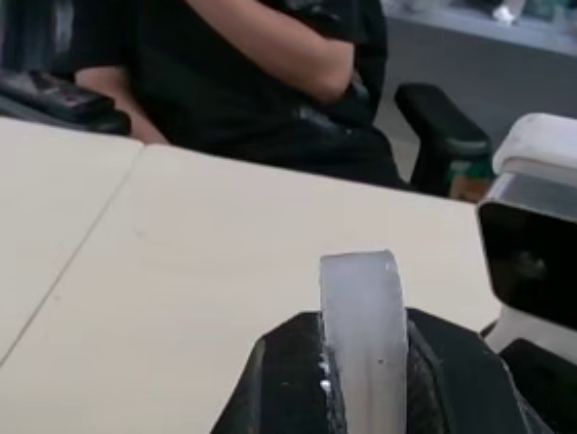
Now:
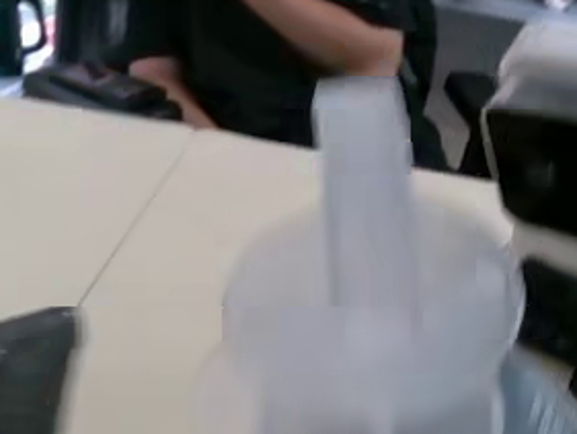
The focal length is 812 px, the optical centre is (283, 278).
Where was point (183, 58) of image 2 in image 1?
[132, 67]
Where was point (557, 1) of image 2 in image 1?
[505, 13]
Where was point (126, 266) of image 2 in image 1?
[72, 291]
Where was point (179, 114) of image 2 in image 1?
[128, 126]
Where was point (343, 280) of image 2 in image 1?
moved
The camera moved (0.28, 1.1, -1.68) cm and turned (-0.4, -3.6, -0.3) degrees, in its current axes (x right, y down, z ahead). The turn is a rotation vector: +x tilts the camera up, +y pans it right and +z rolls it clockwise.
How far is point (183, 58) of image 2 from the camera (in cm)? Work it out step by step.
In image 1: (132, 67)
Lens distortion: small
Without the rotation = (132, 67) rotated by (0.4, 3.6, 0.3) degrees = (185, 62)
Shift in y = 62 − 58 = 4 px, too small to triangulate
Depth by eye ≈ 108.3 cm
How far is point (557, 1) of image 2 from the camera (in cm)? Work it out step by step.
In image 1: (505, 13)
Lens distortion: small
Without the rotation = (505, 13) rotated by (0.4, 3.6, 0.3) degrees = (563, 3)
Shift in x = 563 − 557 = 6 px, too small to triangulate
Depth by eye ≈ 140.3 cm
